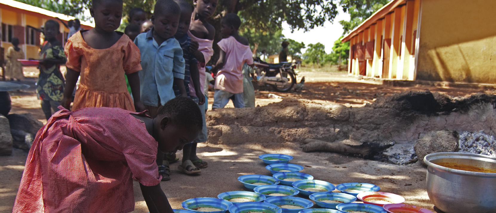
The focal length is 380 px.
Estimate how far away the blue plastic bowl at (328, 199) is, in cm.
272.1
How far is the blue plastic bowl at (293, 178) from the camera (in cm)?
321.1
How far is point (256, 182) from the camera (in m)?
3.117
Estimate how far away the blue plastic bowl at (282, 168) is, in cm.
345.5
